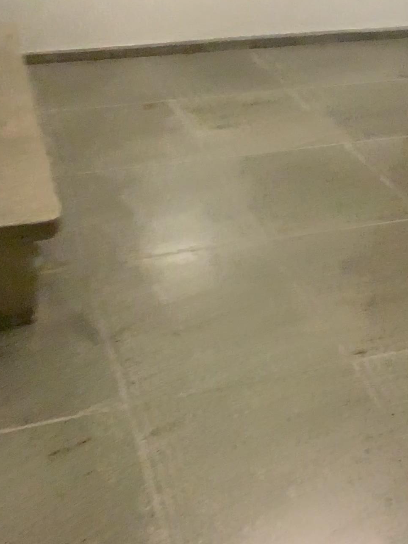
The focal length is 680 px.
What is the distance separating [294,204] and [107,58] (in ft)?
6.18

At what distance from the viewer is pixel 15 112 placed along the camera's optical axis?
7.55 ft

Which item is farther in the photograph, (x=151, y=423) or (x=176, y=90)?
(x=176, y=90)

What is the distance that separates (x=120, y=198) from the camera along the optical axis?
9.09 ft

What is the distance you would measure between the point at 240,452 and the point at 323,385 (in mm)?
351

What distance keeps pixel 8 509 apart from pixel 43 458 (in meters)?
0.16

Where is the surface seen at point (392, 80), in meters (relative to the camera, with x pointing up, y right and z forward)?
(1.11, 1.10, 3.98)

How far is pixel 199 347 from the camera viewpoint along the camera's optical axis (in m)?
2.06

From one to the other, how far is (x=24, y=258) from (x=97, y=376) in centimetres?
40

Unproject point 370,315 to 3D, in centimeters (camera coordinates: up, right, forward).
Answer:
(-14, 54, 220)

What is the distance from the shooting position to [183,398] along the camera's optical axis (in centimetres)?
188

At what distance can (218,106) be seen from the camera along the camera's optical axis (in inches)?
141

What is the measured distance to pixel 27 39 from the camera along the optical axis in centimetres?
388

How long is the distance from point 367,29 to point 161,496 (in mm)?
3790

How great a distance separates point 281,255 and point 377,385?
685 mm

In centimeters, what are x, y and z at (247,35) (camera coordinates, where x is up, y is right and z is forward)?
(148, 27, 429)

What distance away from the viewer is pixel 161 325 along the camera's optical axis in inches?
84.0

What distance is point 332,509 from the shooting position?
1.61 metres

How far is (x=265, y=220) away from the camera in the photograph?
8.75 feet
